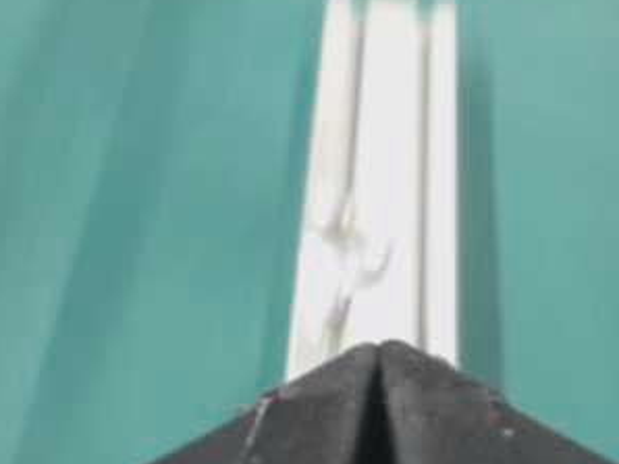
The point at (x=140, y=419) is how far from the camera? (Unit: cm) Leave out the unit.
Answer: 46.6
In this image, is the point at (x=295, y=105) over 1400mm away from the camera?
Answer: nope
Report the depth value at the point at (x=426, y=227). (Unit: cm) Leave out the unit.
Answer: 52.2
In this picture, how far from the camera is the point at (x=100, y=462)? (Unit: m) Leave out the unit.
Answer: 0.451
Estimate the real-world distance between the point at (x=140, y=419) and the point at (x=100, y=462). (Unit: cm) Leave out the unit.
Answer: 2.3
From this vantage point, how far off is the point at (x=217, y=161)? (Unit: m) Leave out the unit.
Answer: 0.566
